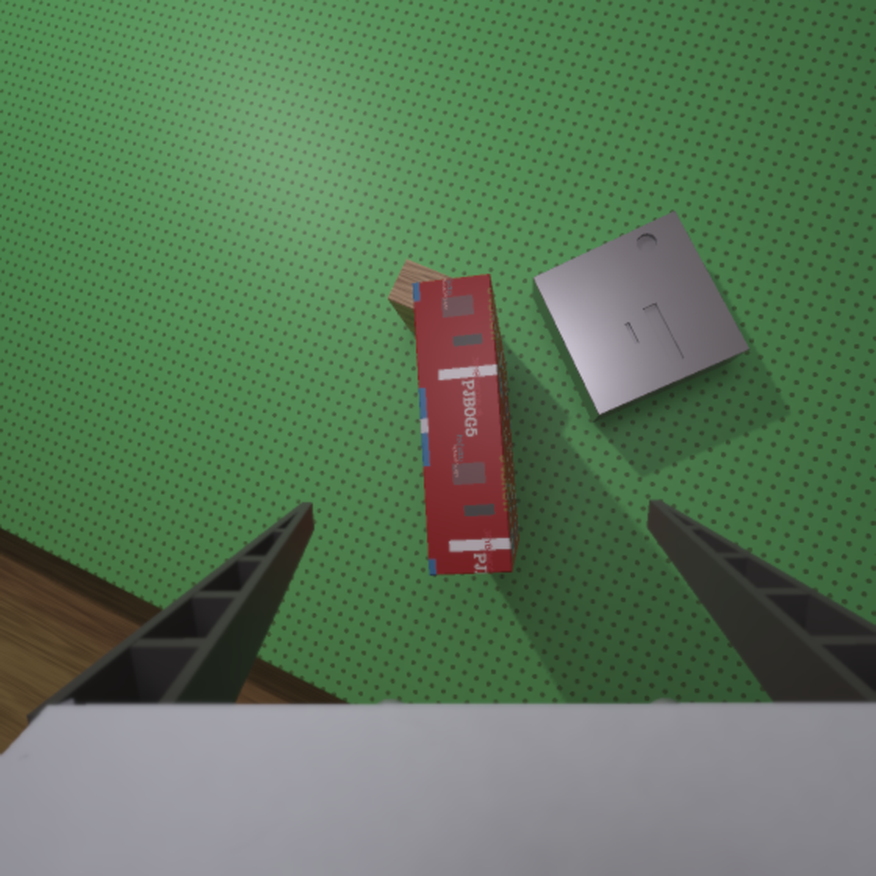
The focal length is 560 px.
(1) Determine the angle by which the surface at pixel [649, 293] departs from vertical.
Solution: Approx. 90°.
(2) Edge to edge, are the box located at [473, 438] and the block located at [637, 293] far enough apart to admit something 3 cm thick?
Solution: Yes.
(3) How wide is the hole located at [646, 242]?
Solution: Approx. 2 cm.
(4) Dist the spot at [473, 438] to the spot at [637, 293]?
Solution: Approx. 28 cm.
